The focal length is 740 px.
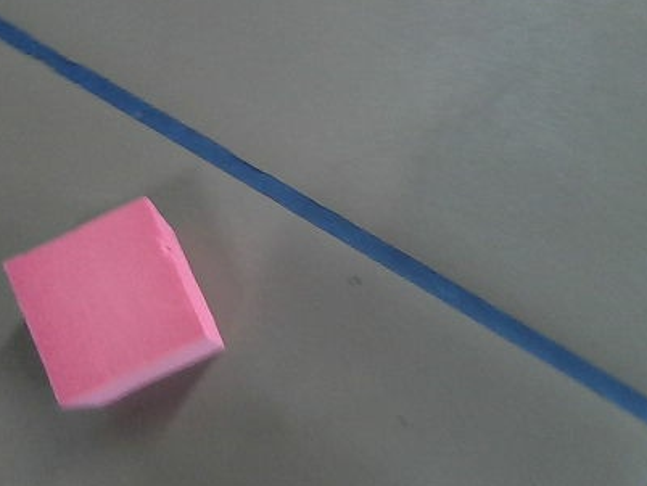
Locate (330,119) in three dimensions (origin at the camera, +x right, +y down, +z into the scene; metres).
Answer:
(0.003, -0.058, 0.354)

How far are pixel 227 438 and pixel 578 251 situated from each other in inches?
7.00

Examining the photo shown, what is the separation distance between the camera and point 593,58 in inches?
14.20

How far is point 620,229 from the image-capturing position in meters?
0.34

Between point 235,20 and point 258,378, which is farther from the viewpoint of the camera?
point 235,20

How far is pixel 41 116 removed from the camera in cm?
35.3

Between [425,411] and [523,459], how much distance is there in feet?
0.15

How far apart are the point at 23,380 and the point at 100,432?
0.04 metres

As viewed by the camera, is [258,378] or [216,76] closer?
[258,378]

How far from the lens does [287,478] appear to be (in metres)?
0.32

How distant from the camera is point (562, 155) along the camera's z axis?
1.153 ft

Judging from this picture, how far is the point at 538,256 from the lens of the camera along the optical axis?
0.34 m

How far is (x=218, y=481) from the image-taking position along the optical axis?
32.1 cm

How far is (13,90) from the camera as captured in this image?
13.99 inches

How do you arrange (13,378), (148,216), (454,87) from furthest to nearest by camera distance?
1. (454,87)
2. (13,378)
3. (148,216)

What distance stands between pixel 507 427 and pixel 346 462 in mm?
72

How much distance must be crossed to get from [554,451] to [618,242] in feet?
0.32

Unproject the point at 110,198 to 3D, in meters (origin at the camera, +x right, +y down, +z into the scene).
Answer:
(-0.100, -0.021, 0.345)

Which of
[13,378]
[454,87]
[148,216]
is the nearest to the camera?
[148,216]

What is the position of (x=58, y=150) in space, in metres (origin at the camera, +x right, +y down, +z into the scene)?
(-0.126, -0.044, 0.350)

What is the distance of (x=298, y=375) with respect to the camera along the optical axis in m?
0.33

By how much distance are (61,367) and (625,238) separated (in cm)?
24.9

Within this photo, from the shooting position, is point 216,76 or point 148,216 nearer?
point 148,216
